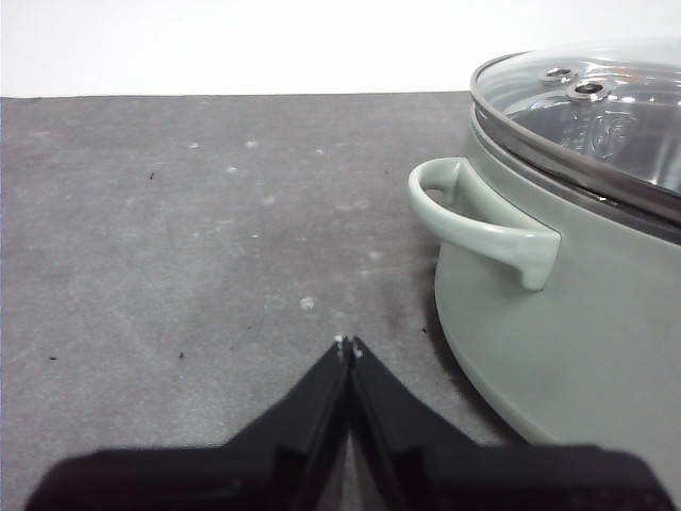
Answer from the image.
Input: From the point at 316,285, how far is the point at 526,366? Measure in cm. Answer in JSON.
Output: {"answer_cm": 17.2}
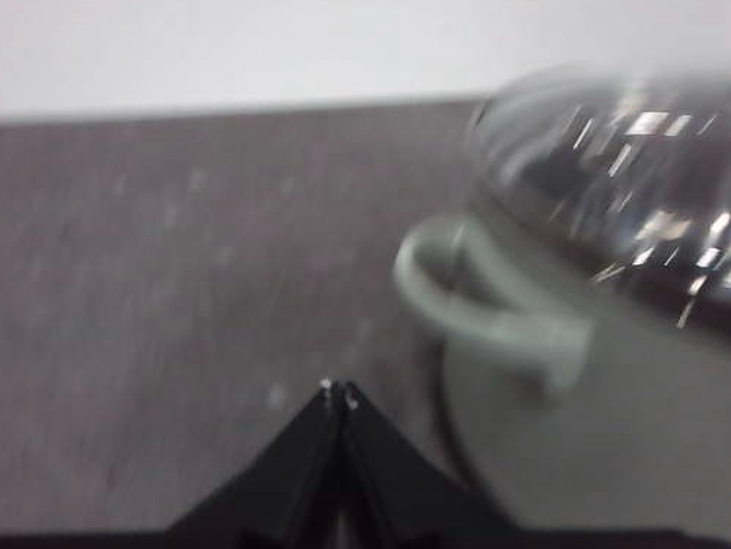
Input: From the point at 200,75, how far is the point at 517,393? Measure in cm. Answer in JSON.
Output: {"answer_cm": 61.3}
